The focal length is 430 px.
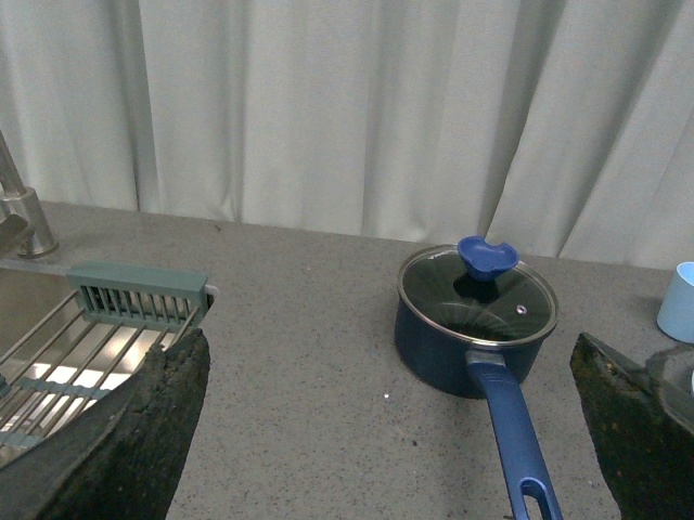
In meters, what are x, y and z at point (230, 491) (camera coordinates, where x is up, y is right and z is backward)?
(-0.184, -0.095, -0.353)

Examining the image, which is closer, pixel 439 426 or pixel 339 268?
pixel 439 426

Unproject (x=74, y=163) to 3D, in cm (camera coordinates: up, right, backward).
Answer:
(17.3, -45.4, -71.6)

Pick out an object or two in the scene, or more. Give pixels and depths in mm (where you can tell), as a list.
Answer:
- grey-green rack [138, 296]: 594 mm
- pot [476, 325]

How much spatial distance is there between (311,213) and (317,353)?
0.285 m

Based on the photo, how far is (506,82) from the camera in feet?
1.865

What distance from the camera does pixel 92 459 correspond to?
62 millimetres

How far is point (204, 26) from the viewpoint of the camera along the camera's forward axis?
569 mm

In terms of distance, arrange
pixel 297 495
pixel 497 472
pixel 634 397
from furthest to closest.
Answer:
pixel 497 472, pixel 297 495, pixel 634 397

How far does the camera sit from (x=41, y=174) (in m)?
0.737

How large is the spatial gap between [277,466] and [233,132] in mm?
489

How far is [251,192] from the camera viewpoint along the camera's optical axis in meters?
0.705

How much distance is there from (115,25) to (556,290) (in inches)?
28.66

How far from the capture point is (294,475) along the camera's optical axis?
36.7cm

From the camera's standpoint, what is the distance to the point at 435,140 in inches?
24.31

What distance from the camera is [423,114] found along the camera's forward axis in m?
0.604

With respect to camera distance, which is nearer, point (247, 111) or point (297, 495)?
point (297, 495)

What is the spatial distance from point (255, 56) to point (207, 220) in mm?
280
